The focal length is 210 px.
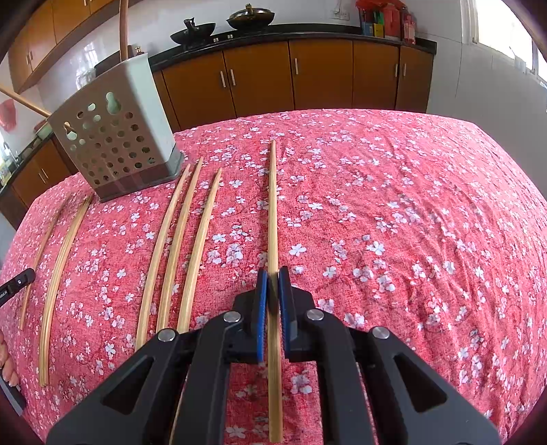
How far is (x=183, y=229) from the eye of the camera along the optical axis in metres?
0.166

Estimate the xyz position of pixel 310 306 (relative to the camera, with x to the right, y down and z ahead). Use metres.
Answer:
(0.017, 0.037, 0.088)

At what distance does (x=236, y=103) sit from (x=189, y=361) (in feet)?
4.536

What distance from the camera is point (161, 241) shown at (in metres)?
0.158

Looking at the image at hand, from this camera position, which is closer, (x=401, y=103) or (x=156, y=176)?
(x=156, y=176)

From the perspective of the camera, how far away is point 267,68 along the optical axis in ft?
3.366

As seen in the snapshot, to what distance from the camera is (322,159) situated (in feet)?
0.699

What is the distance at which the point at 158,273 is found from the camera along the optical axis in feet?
0.469

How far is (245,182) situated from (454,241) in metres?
0.197

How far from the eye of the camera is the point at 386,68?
1.032m

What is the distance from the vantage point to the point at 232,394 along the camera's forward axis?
0.286 feet

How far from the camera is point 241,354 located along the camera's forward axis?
0.065m

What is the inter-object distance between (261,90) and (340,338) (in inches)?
54.05

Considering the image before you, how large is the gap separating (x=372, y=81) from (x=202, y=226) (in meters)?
1.561

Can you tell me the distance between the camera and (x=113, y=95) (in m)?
0.127

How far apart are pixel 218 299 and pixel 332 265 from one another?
3.05 inches

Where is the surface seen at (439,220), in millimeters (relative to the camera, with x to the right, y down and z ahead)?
(143, -2, 142)

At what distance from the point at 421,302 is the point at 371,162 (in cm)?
15.4

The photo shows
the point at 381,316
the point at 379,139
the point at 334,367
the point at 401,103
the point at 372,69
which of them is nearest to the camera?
the point at 334,367

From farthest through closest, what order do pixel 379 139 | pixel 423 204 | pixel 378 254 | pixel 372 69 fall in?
pixel 372 69 → pixel 379 139 → pixel 423 204 → pixel 378 254

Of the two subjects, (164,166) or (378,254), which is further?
(164,166)

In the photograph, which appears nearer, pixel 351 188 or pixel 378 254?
pixel 378 254

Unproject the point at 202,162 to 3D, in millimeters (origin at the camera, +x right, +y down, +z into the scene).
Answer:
(-81, -67, 224)
